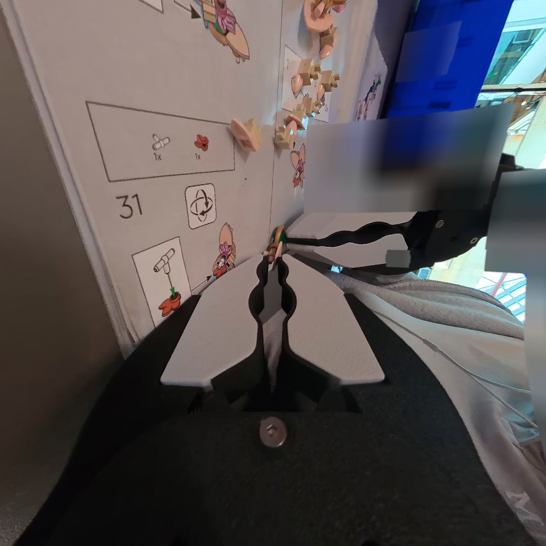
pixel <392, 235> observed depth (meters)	0.157
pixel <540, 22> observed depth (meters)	3.809
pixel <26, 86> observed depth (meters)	0.045
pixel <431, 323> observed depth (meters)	0.249
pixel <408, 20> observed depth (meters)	0.319
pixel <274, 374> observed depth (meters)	0.163
